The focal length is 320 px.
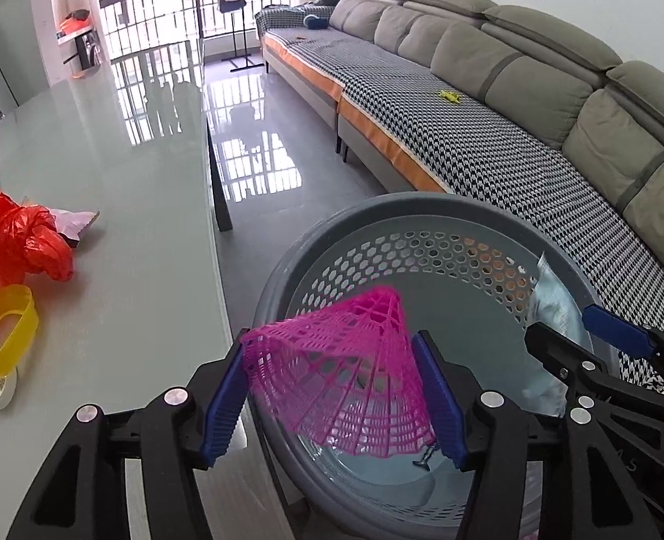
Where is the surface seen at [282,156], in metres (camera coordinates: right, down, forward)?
(-0.264, -0.598, 1.610)

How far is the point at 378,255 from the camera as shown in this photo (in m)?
0.288

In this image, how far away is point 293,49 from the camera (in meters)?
1.578

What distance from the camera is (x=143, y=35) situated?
240.9 centimetres

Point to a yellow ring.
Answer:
(0, 327)

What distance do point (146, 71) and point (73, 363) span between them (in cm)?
62.5

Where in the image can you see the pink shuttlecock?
(350, 385)

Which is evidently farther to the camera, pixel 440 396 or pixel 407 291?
pixel 407 291

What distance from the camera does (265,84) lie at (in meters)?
2.327

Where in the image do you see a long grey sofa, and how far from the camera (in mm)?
(517, 72), 955 mm

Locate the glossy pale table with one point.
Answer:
(99, 166)

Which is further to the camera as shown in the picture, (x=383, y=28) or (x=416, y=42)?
(x=383, y=28)

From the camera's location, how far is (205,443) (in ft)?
0.212

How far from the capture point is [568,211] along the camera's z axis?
684 mm

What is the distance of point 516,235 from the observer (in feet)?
0.819

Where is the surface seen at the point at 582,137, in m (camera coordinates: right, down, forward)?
(0.895, -0.459, 0.805)

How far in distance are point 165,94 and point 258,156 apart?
1.294 metres

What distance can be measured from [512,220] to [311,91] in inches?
62.48

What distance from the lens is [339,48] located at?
1.561 metres

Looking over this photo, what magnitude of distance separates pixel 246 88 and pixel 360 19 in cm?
109.0

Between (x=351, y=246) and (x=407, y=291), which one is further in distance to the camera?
(x=407, y=291)
